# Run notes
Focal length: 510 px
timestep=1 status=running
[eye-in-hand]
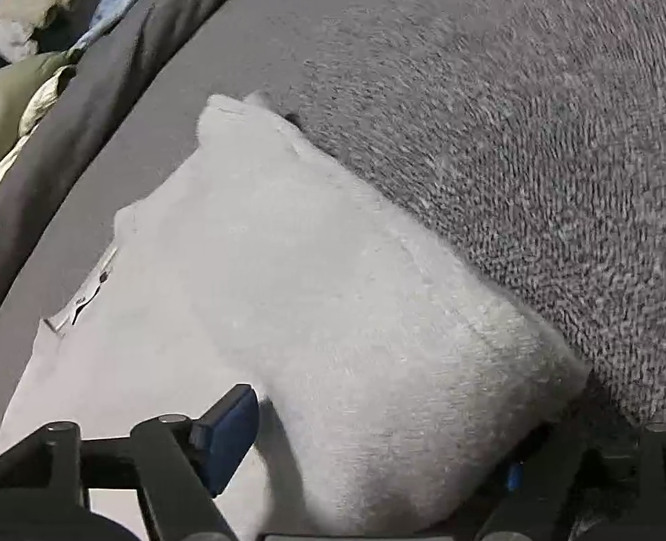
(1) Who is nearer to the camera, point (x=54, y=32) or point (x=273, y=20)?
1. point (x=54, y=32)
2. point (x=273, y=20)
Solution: 2
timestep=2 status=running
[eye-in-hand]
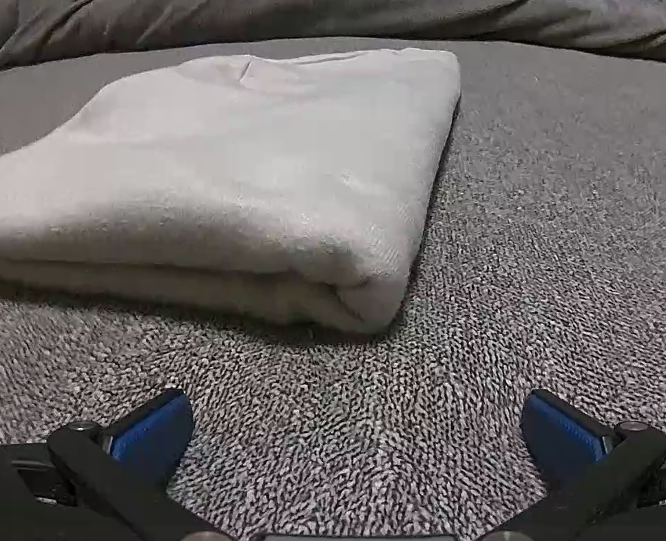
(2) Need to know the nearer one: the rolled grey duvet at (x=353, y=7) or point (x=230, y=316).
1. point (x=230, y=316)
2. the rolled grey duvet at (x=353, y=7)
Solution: 1
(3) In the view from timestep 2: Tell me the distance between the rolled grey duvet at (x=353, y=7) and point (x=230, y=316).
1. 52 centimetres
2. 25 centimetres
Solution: 1
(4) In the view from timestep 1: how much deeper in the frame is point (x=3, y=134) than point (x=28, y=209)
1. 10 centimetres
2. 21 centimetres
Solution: 2
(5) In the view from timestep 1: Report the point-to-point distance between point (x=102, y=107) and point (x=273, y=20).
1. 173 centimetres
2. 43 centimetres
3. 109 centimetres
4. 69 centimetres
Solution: 2
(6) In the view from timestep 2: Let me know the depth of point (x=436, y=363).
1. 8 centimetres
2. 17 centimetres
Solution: 2
